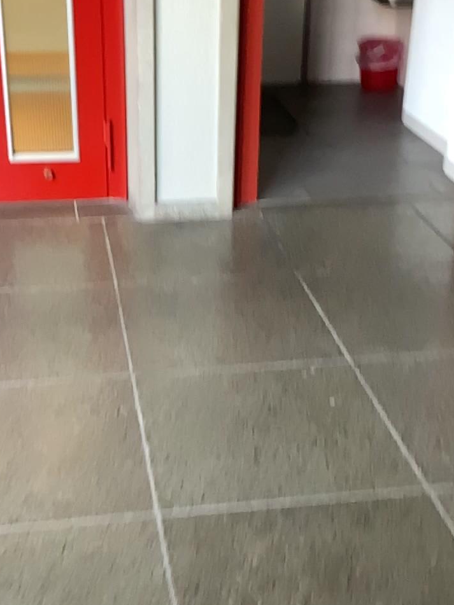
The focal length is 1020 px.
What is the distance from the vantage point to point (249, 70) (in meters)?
4.27

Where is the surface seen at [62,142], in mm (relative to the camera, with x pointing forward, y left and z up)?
(4799, 772, 756)

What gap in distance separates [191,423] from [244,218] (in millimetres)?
1676

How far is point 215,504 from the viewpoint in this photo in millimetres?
2462

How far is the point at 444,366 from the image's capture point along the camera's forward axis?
10.3 feet

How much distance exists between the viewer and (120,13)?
4148mm

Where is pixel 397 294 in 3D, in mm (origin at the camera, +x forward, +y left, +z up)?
(3629, -605, 28)

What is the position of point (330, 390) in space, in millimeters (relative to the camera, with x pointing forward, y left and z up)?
(2989, -302, -257)

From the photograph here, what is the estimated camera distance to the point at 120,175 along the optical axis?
14.5 feet

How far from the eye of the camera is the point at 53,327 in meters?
3.30

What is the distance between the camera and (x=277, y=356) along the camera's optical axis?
3.17 meters

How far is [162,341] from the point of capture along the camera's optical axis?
3.24 metres

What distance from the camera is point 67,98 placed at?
4.46 metres
